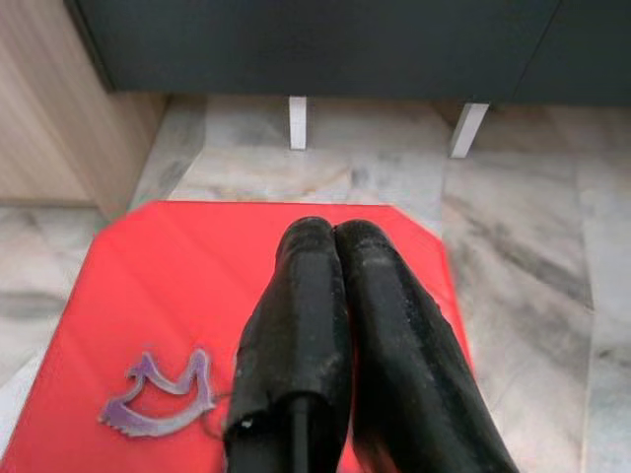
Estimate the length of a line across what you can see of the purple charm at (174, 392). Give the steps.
Physical size ≈ 5.0 cm
Edge pixels: (116, 397), (210, 390)
Size in the image = √((210 - 116)² + (397 - 390)²) = 94 px
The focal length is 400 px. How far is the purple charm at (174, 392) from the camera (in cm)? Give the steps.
Distance from the camera = focal length · physical size / size in the image = 400 · 5.0 / 94 = 21.3 cm
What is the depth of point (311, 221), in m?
0.086
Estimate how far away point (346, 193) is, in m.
0.892
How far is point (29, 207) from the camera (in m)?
0.840
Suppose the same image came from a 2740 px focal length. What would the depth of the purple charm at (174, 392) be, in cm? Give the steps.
Distance from the camera = focal length · physical size / size in the image = 2740 · 5.0 / 94 = 145.7 cm
